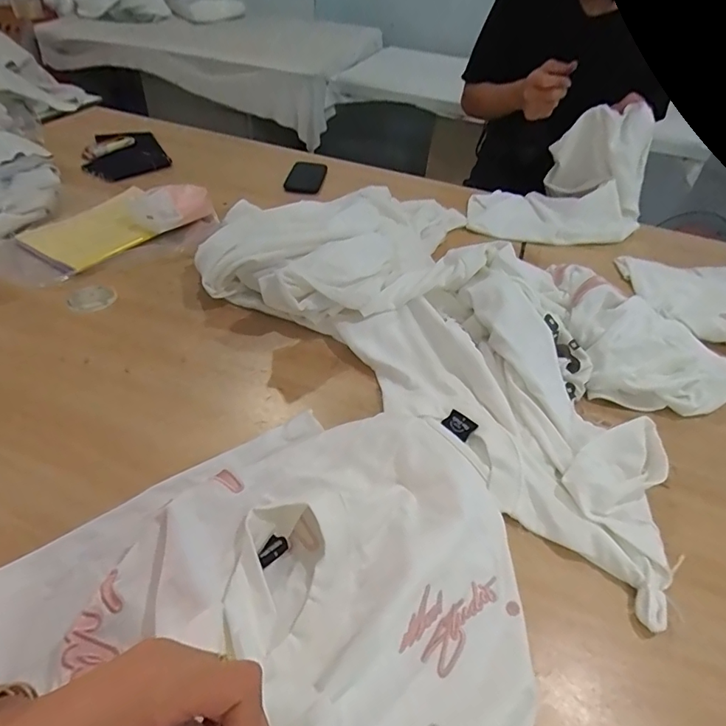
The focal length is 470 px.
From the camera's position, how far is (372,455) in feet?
1.664

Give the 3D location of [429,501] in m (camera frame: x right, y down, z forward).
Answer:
(0.066, 0.137, 0.462)

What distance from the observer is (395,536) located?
43.3cm

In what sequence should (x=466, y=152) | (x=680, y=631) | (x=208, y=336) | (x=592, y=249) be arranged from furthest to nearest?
1. (x=466, y=152)
2. (x=592, y=249)
3. (x=208, y=336)
4. (x=680, y=631)

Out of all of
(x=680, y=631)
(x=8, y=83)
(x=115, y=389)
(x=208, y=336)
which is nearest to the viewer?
(x=680, y=631)

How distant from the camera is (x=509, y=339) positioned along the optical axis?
23.21 inches

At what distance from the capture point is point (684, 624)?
0.424m

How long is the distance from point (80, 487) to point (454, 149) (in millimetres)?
1684

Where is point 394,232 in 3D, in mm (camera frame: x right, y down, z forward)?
(55, -231, 825)

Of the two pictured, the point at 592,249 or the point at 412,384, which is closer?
the point at 412,384

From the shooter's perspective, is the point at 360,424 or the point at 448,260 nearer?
the point at 360,424

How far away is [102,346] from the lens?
635mm

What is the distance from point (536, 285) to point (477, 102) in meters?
0.767

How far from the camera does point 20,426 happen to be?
1.769 ft

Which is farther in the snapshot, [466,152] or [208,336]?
[466,152]

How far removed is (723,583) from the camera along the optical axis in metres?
0.456

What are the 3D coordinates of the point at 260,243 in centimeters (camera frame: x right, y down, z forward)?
(-14.7, -17.1, 66.9)

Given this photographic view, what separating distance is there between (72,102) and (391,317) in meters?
1.260

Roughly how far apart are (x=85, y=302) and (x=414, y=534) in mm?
587

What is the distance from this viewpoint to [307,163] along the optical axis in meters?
1.061

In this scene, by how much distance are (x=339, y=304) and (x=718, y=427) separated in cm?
51.9

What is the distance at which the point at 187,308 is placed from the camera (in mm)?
708

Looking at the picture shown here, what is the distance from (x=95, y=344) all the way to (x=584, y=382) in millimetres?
657
